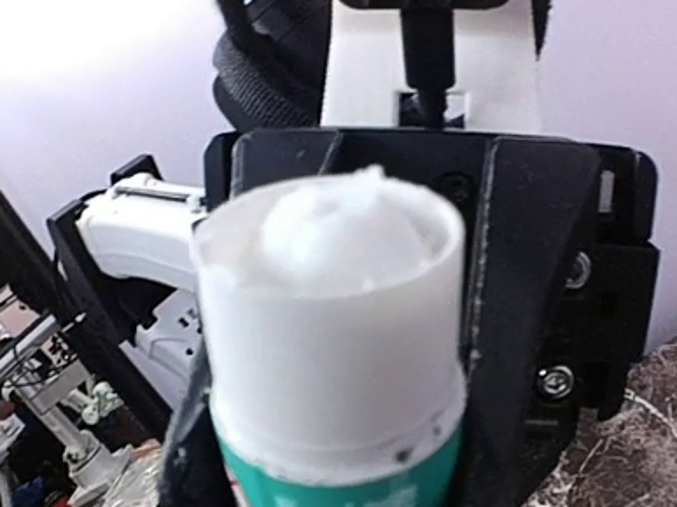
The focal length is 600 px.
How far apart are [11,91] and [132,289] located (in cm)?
34.3

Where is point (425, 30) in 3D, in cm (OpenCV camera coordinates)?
(1.7, -4.5, 11.3)

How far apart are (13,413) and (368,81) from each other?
3.545 m

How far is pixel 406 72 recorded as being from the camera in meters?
0.123

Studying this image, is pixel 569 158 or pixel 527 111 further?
pixel 527 111

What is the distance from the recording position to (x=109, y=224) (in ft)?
1.209

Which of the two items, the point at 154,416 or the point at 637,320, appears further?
the point at 154,416

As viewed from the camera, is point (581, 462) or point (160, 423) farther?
point (160, 423)

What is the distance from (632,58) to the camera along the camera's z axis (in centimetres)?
52.5

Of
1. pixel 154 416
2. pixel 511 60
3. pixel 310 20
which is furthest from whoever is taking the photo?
pixel 154 416

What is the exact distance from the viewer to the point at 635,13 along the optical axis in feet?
1.683

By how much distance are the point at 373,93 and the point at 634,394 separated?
20.11 inches

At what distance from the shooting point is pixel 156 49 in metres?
0.570

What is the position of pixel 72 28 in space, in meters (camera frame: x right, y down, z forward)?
(-0.282, -0.243, 0.569)

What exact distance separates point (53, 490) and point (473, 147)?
3051 mm

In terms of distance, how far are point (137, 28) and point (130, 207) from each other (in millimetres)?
289

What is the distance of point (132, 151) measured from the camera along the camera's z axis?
604mm

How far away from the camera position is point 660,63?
523 mm

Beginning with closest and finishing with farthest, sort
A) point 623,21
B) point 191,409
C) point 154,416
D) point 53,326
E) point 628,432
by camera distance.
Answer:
point 191,409
point 628,432
point 623,21
point 154,416
point 53,326

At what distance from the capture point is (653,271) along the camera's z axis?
0.115 m

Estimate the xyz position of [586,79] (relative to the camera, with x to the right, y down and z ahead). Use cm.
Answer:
(24.0, -17.4, 53.7)

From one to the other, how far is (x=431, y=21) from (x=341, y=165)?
35mm

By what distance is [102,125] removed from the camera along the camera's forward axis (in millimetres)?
598
